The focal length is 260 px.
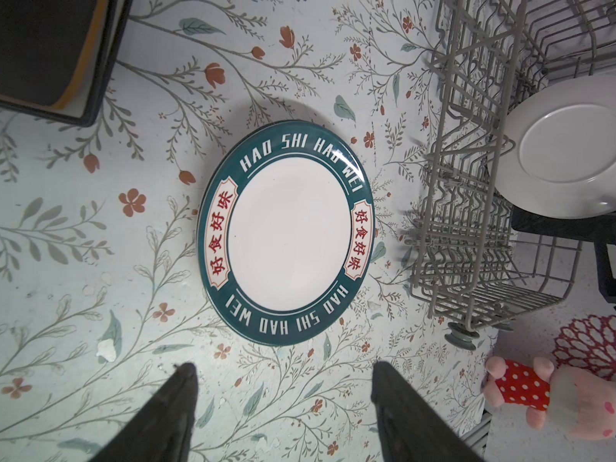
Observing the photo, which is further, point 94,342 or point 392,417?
point 94,342

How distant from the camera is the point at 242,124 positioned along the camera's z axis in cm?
19.7

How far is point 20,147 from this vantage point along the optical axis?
0.130 metres

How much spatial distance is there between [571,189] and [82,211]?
536mm

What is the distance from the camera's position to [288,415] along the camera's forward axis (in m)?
0.267

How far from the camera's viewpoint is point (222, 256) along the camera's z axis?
0.617ft

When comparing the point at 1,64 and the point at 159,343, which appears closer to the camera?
the point at 1,64

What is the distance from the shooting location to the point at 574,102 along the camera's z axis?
14.56 inches

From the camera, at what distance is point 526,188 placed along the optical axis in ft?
1.324

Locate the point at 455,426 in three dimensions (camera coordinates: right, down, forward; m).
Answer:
(0.045, 0.056, 0.083)

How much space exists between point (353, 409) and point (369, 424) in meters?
0.047

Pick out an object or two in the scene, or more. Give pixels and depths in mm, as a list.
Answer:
- lettered round plate [284,240]: 225 mm

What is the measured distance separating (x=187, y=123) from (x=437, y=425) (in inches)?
7.76

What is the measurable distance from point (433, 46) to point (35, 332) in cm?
43.7

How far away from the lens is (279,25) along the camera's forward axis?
0.203m

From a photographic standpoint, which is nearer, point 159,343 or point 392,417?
point 392,417

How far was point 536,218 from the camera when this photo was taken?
46.8 centimetres

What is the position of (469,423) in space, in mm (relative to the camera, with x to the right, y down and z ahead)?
(42, 47, 70)
